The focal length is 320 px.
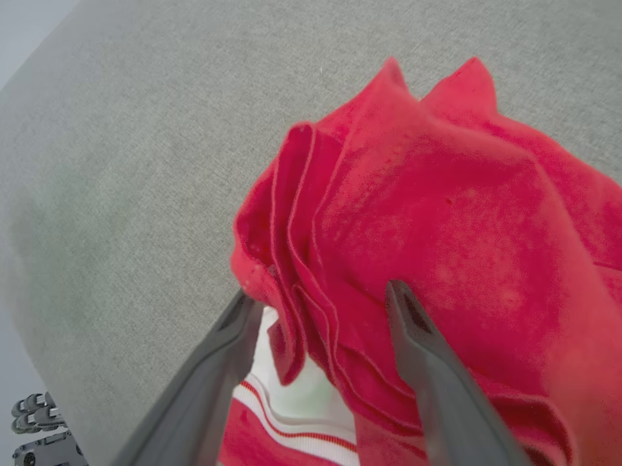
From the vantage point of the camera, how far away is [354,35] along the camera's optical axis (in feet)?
0.704

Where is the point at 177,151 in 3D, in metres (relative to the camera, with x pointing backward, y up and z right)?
(-0.214, 0.054, -0.088)

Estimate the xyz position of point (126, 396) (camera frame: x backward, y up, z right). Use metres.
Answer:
(-0.180, -0.092, -0.104)

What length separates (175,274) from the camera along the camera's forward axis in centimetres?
18.9

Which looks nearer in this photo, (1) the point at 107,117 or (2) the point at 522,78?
(2) the point at 522,78

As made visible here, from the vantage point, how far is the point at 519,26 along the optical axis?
0.620 feet

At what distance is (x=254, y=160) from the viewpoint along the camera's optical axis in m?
0.196

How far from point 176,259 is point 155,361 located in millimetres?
58

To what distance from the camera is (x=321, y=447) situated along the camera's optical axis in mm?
131

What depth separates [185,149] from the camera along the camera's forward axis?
0.213m

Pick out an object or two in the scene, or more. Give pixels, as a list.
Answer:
- garment (457, 227)

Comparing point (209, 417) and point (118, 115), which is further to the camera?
point (118, 115)

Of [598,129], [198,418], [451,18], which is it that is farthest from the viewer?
[451,18]

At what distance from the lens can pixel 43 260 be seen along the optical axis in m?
0.226

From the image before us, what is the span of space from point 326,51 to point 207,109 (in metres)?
0.090

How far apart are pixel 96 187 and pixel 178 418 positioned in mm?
218

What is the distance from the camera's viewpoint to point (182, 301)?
18.3cm

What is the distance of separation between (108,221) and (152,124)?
74mm
